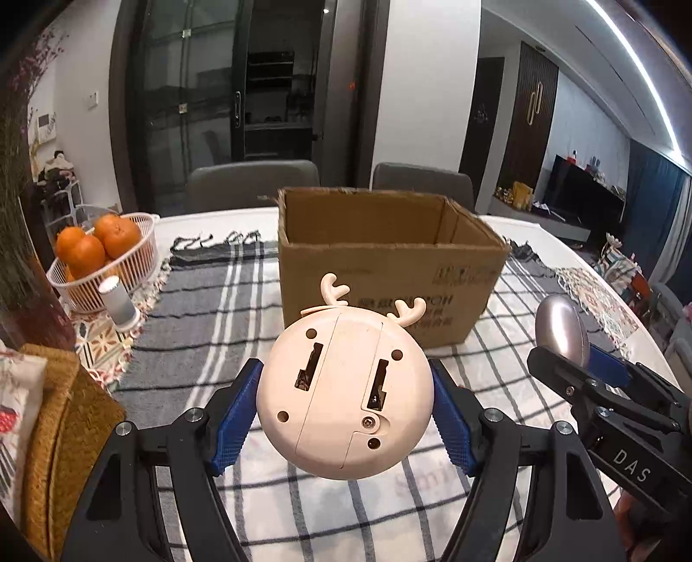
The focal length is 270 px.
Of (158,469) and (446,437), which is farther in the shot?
(158,469)

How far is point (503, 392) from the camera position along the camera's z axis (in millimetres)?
272

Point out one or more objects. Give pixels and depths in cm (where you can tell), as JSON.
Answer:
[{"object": "silver egg", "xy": [562, 330], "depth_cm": 11.6}, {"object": "woven basket", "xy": [64, 436]}, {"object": "round cream deer-shaped toy", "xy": [344, 388], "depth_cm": 9.0}, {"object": "open cardboard box", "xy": [389, 267], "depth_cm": 22.0}, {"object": "small white cylinder", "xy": [119, 300], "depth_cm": 27.0}]

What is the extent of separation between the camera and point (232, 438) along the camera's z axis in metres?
0.074

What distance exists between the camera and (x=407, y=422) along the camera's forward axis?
84mm

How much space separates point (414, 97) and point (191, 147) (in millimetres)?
1303

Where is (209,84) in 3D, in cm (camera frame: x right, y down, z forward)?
(-72.9, -114.3, 97.1)

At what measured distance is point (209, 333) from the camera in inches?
12.18

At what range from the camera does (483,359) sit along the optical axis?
0.312 metres

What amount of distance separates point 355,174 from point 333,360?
157.0 cm

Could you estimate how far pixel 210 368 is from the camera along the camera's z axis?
27.0 cm

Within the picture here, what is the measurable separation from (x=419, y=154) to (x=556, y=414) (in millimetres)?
1522

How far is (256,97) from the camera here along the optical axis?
8.512ft

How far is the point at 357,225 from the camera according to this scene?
348mm

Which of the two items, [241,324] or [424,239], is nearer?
[241,324]

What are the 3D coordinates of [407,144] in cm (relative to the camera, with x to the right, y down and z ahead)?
(37.1, -86.3, 133.0)

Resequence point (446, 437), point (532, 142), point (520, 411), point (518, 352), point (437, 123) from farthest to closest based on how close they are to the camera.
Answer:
point (532, 142)
point (437, 123)
point (518, 352)
point (520, 411)
point (446, 437)

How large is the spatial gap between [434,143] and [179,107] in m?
1.513
